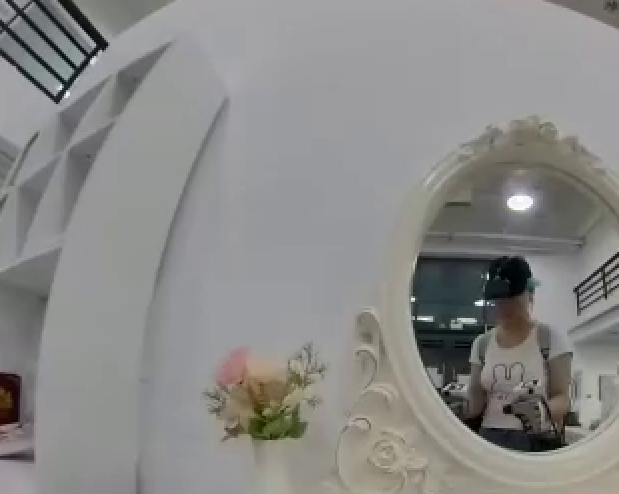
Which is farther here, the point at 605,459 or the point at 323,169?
the point at 323,169

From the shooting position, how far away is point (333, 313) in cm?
55.3

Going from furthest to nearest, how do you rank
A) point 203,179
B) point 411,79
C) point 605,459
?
point 203,179
point 411,79
point 605,459

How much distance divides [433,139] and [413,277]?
13.08 inches

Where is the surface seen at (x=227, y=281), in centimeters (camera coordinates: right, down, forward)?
(-17.8, 6.8, 70.1)

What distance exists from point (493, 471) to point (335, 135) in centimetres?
77.8

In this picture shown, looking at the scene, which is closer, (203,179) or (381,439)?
(381,439)

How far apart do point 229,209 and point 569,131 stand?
2.635 feet

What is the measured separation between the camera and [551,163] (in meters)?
0.51

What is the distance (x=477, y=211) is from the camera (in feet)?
1.83

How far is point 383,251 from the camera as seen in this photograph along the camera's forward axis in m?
0.56

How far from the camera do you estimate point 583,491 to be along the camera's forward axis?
0.21 metres

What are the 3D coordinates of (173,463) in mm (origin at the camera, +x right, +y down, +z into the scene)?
(-339, 430, 583)

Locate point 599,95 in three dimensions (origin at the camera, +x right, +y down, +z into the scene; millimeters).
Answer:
(656, -464, 544)

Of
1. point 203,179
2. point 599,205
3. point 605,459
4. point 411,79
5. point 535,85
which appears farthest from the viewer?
point 203,179

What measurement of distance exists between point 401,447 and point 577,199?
0.61 metres

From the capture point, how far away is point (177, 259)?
80.8 centimetres

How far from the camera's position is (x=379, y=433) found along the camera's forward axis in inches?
15.68

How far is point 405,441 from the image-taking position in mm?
376

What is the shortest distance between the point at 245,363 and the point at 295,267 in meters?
0.27

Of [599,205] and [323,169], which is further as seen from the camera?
[323,169]

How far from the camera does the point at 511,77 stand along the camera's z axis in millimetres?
664

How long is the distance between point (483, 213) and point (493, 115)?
25.9 cm
